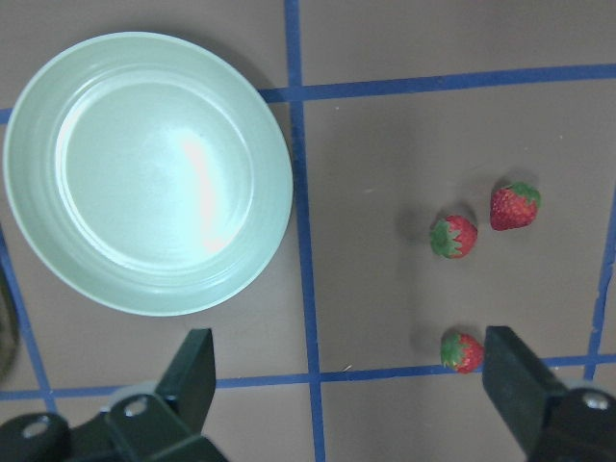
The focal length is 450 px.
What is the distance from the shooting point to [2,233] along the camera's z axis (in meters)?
0.347

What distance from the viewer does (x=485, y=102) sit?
1.032 ft

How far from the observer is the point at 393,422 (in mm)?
406

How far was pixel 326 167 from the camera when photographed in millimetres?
329

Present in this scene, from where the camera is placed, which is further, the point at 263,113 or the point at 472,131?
the point at 472,131

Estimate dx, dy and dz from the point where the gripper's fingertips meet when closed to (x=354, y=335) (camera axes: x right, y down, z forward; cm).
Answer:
(2.1, 5.0, 21.7)

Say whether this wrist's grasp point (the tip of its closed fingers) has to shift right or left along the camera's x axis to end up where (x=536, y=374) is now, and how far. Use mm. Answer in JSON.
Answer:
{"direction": "right", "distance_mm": 44}

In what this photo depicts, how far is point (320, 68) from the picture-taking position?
30.7 cm

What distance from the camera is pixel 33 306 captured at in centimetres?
36.8

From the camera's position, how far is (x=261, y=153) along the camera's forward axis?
1.019 feet

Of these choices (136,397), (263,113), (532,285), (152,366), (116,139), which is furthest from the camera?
(152,366)

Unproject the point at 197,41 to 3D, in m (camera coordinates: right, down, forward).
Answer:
(-0.079, -0.126, 0.302)

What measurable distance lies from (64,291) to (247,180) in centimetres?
18.1

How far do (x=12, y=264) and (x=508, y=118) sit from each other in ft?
1.288

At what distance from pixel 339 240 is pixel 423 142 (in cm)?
9.5

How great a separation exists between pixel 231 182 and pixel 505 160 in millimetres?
200

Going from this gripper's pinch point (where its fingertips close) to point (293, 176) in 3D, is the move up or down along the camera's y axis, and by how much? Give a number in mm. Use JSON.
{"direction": "up", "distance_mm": 78}

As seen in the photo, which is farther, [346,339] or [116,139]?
[346,339]

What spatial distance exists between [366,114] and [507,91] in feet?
0.324

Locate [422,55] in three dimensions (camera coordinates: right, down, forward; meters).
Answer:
(0.072, -0.118, 0.304)

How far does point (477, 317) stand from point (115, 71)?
0.327 meters

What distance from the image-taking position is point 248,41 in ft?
0.989

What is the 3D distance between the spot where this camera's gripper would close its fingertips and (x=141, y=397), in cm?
7.6

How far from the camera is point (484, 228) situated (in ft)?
1.133

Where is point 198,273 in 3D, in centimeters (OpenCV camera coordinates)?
(-8.9, 3.3, 34.2)

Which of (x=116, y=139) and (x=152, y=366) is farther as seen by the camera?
(x=152, y=366)

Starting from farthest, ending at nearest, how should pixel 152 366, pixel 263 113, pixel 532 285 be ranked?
pixel 152 366 > pixel 532 285 > pixel 263 113
